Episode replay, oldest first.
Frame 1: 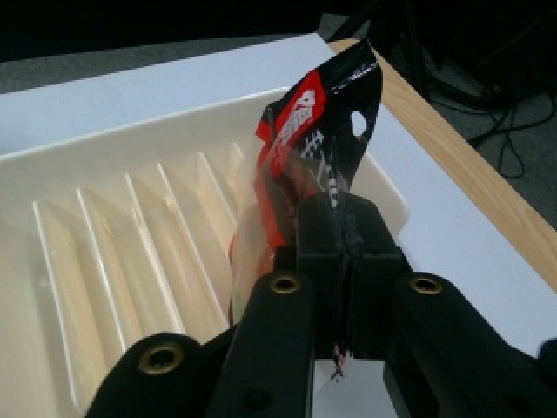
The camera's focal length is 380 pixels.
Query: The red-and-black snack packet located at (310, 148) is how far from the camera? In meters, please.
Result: 0.114 metres
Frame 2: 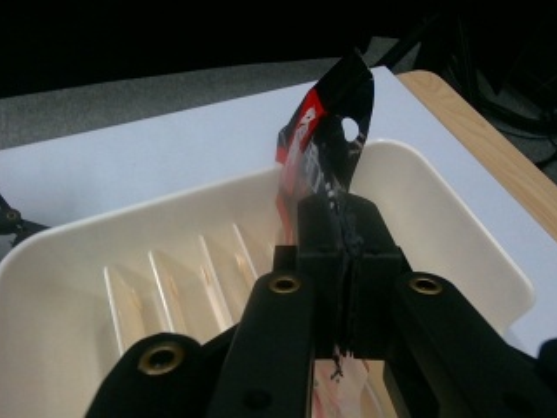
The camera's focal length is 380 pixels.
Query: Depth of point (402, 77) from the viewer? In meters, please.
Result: 0.465 metres
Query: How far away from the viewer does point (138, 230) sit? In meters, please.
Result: 0.210 metres
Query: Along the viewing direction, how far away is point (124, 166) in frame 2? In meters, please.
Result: 0.333 metres
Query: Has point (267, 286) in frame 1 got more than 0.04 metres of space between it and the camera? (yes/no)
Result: yes
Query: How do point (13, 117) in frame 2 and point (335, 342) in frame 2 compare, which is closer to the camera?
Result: point (335, 342) in frame 2
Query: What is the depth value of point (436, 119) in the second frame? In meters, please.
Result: 0.390 metres
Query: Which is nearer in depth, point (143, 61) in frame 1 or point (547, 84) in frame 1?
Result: point (143, 61) in frame 1
